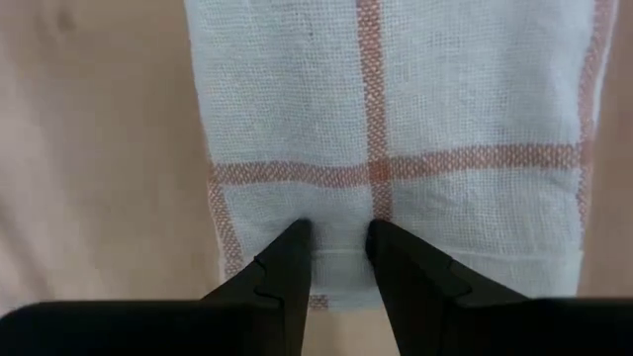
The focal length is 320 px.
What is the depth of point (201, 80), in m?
0.090
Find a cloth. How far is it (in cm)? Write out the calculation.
Pixel: (401, 112)
Edge pixels: (210, 154), (589, 154)
Span in pixels = 589 − 210 = 379 px
Physical span ≈ 11.3 cm
Depth = focal length × physical span / span in pixels = 320 × 11.3 / 379 = 9.5 cm
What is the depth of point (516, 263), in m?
0.103
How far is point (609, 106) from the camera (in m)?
0.093
